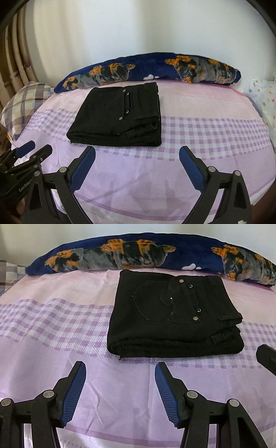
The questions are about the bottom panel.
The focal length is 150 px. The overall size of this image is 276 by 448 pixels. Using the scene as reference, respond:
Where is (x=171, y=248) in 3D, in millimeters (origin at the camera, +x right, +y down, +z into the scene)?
(114, -274, 418)

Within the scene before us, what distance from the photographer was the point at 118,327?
0.867ft

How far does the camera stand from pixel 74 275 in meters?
0.429

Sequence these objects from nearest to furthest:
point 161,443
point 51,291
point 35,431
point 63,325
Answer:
point 35,431 < point 161,443 < point 63,325 < point 51,291

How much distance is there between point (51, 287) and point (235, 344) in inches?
19.28

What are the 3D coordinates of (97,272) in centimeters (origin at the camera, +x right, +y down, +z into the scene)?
(-12.8, -20.8, 44.9)

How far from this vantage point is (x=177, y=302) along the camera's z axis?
302 millimetres

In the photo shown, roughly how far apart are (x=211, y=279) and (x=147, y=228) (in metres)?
0.357

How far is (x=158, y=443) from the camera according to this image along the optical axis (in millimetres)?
165

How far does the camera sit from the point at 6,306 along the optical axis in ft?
1.054

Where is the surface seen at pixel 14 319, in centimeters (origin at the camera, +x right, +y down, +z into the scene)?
(-31.0, -3.6, 28.8)

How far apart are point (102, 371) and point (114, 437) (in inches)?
4.19

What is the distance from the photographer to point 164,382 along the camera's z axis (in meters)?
0.098

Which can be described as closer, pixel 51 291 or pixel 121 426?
pixel 121 426

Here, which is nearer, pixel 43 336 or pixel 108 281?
pixel 43 336

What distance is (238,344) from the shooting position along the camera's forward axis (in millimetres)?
247

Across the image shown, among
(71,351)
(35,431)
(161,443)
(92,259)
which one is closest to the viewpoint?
(35,431)

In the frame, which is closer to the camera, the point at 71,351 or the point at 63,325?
the point at 71,351

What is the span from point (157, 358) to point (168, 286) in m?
0.169

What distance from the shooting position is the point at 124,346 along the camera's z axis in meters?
0.242

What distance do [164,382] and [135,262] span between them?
44.5cm

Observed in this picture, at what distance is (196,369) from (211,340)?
0.057 m

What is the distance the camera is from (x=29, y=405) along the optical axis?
63 mm
